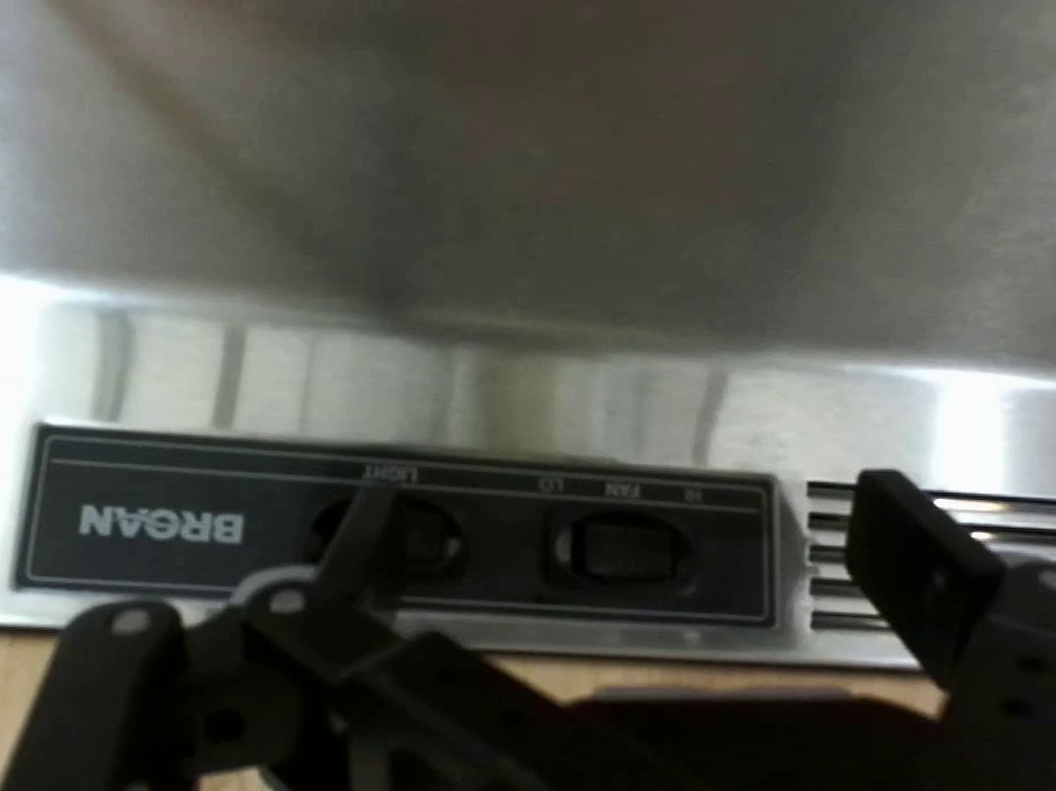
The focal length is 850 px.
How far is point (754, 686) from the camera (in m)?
0.169
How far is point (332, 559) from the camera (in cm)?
12.4
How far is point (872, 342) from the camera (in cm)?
17.4
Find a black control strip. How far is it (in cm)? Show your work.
Location: (160, 512)
Edges: (25, 505), (773, 554)
Span in pixels = sqrt((773 - 25)^2 + (554 - 505)^2) = 750 px
Actual span: about 14.4 cm
Distance = focal length * actual span / span in pixels = 850 * 14.4 / 750 = 16.3 cm
